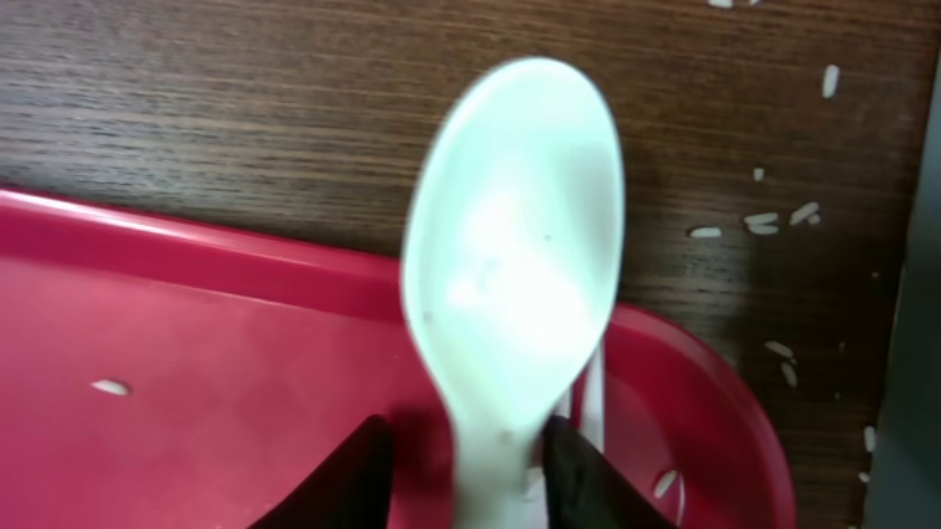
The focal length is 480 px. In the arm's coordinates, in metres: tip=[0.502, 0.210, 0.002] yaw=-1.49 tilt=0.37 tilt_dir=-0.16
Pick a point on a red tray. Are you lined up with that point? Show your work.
Red tray: pixel (240, 322)
Spot straight below the gripper: (465, 438)
Offset right in the image ≈ -0.046 m
Offset up in the image ≈ 0.022 m
Image right, in the arm's axes = (cos(yaw), sin(yaw)) = (cos(-1.49), sin(-1.49)) = (0.081, -0.997)
Image up, in the arm's axes = (-sin(yaw), cos(yaw)) = (0.997, 0.081)
Move = offset right × image right + offset up × image up = -0.046 × (0.081, -0.997) + 0.022 × (0.997, 0.081) = (0.018, 0.048) m
New position = tip + move = (0.502, 0.210) + (0.018, 0.048) = (0.520, 0.258) m
Length of the move = √(0.018² + 0.048²) = 0.051 m
Lined up (within 0.02 m)? 0.051 ≥ 0.02, so no
